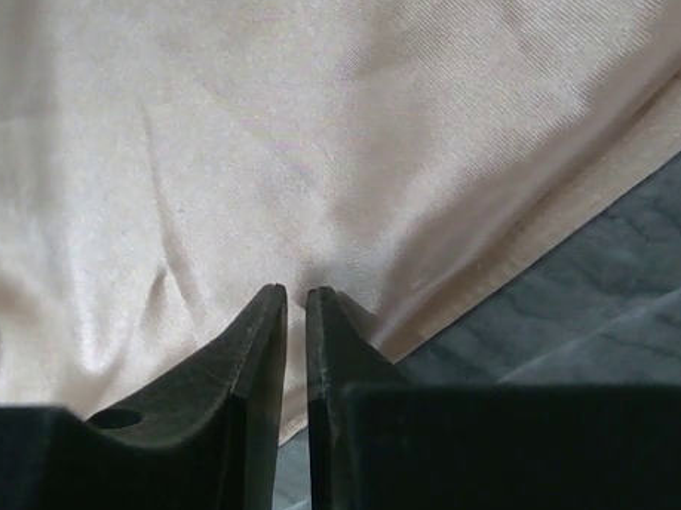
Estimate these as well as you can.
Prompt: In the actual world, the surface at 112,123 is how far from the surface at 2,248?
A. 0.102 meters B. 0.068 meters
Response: B.

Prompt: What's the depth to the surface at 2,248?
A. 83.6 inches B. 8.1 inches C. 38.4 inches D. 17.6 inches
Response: B.

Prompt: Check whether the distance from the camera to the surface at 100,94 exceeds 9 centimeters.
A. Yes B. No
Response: A.

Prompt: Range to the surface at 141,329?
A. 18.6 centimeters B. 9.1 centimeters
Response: A.

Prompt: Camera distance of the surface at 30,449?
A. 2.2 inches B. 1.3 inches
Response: B.

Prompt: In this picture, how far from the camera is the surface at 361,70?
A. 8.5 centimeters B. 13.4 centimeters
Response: B.

